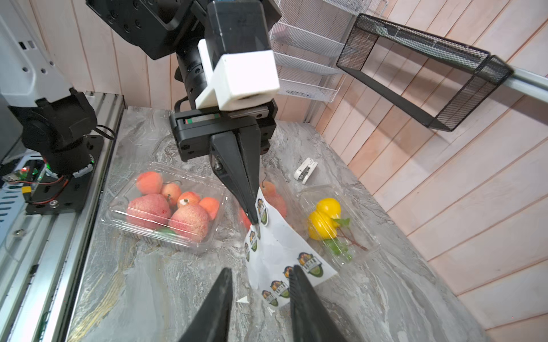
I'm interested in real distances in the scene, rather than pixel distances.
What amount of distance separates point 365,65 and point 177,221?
739 mm

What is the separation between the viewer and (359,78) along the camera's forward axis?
553mm

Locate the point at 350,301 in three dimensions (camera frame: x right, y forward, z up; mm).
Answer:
(166, 360, -234)

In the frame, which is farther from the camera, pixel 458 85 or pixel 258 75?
pixel 458 85

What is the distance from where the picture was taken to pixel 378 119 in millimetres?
629

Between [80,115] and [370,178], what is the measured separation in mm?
759

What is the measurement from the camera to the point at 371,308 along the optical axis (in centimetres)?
36.2

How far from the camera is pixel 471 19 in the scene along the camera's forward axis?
42.8 centimetres

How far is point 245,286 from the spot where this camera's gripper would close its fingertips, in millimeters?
272

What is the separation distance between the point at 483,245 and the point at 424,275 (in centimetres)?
13.3

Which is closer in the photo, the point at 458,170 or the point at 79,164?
the point at 79,164

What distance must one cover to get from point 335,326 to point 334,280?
1.238 feet

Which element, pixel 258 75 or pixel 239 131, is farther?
pixel 239 131

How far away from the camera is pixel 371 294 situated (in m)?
0.382

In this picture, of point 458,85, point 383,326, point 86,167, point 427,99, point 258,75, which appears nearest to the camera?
point 258,75

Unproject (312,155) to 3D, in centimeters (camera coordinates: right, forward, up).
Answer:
(17.6, 68.6, 4.3)

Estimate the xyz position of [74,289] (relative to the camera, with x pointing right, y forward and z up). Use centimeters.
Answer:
(-26.5, 26.9, -16.0)

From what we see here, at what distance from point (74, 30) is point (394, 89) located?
35.17 inches

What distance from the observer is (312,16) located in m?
0.615

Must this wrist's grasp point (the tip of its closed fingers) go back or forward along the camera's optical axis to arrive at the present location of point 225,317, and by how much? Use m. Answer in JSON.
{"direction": "back", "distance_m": 0.021}

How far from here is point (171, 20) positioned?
18.7 centimetres

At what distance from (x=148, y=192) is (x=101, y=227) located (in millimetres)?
97

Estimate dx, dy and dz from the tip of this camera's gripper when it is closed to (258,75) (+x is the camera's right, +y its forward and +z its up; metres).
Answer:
(-0.003, 0.009, 0.098)

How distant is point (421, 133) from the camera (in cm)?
52.5

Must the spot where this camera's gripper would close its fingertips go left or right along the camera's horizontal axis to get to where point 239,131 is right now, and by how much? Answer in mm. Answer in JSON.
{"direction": "left", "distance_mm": 22}

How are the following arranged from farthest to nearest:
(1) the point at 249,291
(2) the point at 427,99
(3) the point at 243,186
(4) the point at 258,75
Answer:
1. (2) the point at 427,99
2. (1) the point at 249,291
3. (3) the point at 243,186
4. (4) the point at 258,75

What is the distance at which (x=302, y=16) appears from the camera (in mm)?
608
